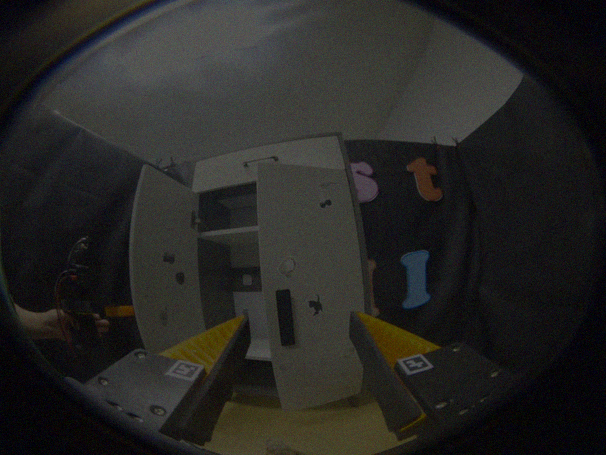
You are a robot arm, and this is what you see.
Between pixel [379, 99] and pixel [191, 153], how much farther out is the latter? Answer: 0.357 m
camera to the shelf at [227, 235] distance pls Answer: 0.629 m
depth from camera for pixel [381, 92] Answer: 1.663 m
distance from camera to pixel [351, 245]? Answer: 0.491 m
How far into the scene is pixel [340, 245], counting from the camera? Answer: 0.486 m
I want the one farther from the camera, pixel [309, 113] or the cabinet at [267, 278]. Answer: Pixel [309, 113]
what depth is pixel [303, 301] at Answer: 0.437 m
